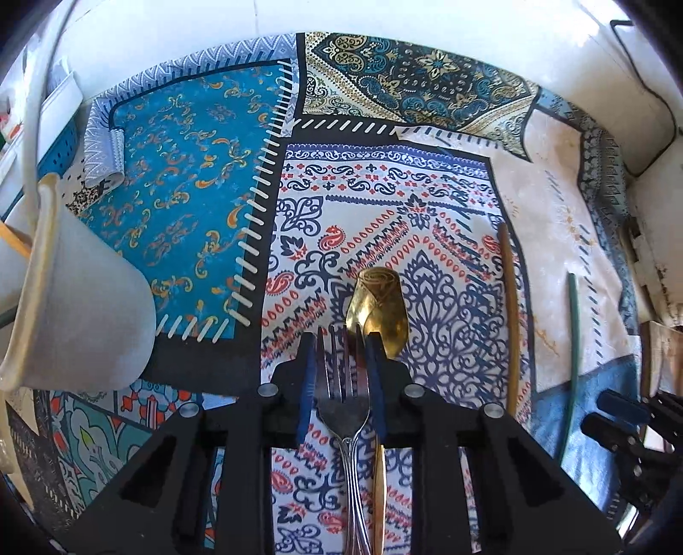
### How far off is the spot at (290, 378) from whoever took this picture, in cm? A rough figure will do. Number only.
9

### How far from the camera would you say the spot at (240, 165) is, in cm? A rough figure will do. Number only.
16

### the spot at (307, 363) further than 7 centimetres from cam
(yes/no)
yes

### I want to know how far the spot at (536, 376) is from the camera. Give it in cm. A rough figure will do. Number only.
13

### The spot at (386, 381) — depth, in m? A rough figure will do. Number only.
0.09

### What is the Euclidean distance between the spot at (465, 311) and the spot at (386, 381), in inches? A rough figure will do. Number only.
3

